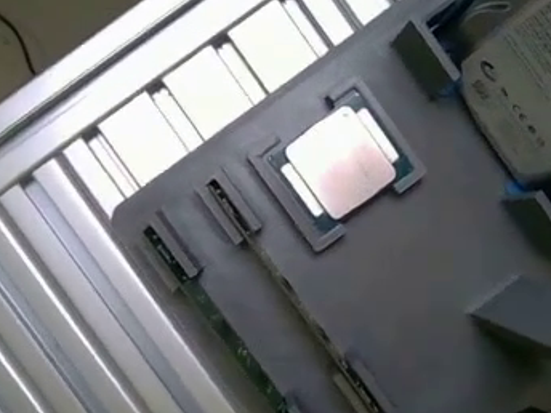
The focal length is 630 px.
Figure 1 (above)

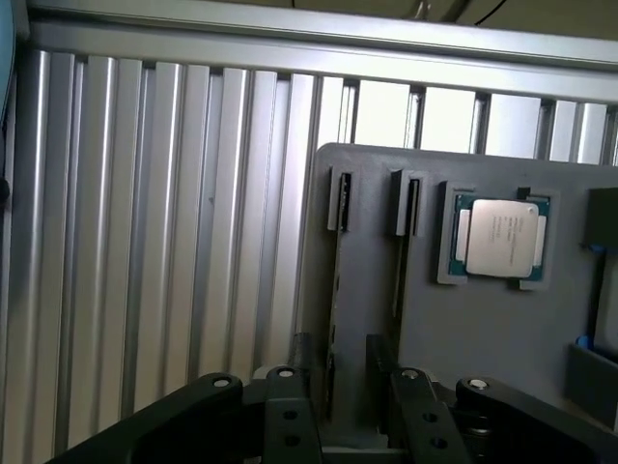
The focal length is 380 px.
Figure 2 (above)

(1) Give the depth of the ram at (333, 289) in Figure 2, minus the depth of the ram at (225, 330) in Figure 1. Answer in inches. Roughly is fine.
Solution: -4 in.
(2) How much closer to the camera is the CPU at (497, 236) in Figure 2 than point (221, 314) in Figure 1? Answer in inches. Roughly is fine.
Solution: 4 in.
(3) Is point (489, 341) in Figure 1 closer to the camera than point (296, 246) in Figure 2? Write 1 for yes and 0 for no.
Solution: 0
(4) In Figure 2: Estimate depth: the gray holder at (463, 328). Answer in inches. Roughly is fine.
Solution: 9 in.
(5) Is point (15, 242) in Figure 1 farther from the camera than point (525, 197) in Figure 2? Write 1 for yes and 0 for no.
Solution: 1
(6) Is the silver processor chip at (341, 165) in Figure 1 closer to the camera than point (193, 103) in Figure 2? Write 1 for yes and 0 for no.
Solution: 0
